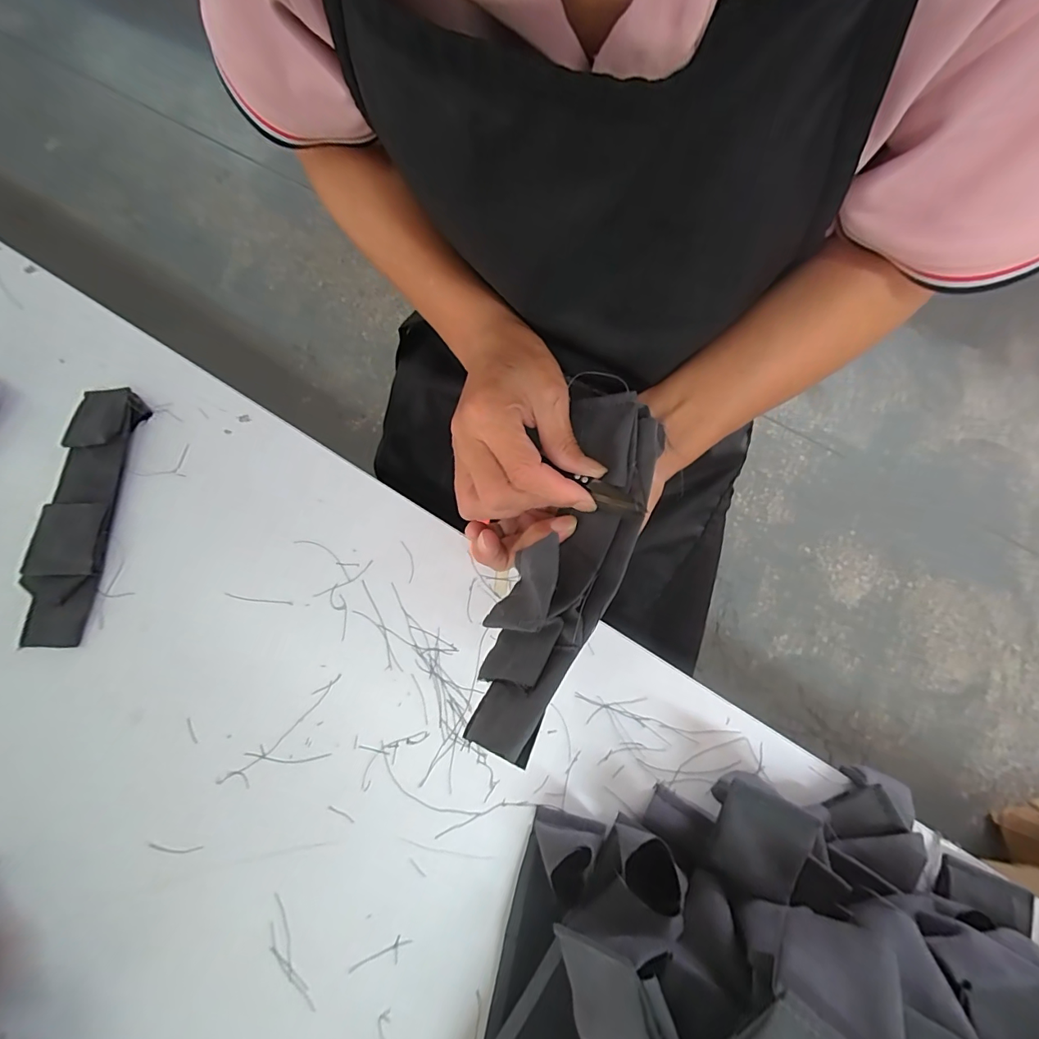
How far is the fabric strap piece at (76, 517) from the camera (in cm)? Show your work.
Edge pixels: (117, 388), (39, 648)
Real span ≈ 20.1 cm
Apparent span = √((117 − 39)² + (648 − 388)²) = 271 px
Focal length ≈ 460 px
Depth = focal length × real span / apparent span = 460 × 20.1 / 271 = 34.1 cm
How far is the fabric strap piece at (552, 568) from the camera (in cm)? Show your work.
Edge pixels: (635, 394), (492, 754)
Real span ≈ 19.5 cm
Apparent span = √((635 − 492)² + (754 − 394)²) = 387 px
Depth = focal length × real span / apparent span = 460 × 19.5 / 387 = 23.2 cm
